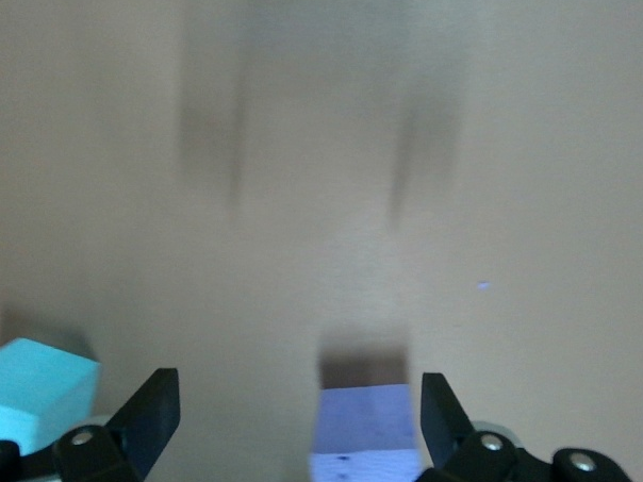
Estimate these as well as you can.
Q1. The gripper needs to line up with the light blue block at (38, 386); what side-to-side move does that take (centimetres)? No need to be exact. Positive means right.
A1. -17

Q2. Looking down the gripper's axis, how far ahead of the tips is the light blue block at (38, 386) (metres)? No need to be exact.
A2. 0.08

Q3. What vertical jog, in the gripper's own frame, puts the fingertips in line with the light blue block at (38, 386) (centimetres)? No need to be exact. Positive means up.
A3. -4

